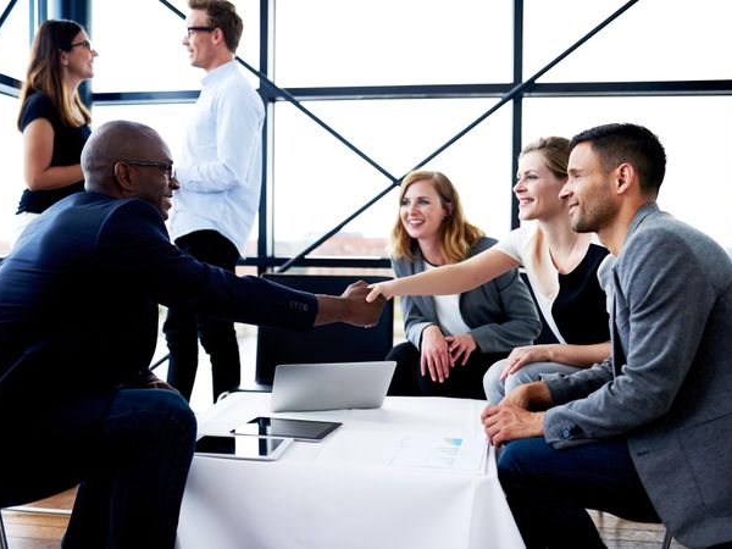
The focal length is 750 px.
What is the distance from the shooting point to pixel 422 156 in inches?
148

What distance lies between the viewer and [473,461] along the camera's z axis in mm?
1377

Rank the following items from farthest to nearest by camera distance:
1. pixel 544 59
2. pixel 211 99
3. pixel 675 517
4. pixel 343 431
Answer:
pixel 544 59, pixel 211 99, pixel 343 431, pixel 675 517

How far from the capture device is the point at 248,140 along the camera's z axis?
8.94 ft

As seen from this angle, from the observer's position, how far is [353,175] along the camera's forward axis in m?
3.87

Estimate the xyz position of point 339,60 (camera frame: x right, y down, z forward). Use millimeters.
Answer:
(-132, -1072, 3760)

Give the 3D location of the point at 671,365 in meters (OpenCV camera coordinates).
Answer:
(0.54, 0.16, 1.34)

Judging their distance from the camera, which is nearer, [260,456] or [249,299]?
[260,456]

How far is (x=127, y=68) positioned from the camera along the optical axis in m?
3.97

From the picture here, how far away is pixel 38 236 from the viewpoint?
59.3 inches

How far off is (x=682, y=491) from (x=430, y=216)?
1.56m

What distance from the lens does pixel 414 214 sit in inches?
107

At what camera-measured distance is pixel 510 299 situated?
2.66 meters

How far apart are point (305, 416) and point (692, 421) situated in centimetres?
81

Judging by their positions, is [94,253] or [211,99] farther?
[211,99]

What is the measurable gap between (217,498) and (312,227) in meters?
2.62

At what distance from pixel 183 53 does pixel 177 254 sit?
2690mm

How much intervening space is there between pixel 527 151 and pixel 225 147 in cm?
107

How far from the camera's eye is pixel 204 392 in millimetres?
4237

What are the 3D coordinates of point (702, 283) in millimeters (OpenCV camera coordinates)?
(593, 16, 1334)

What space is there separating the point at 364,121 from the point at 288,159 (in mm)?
447

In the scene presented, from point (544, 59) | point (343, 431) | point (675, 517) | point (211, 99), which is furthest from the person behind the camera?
point (544, 59)

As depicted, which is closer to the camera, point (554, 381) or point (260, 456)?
point (260, 456)
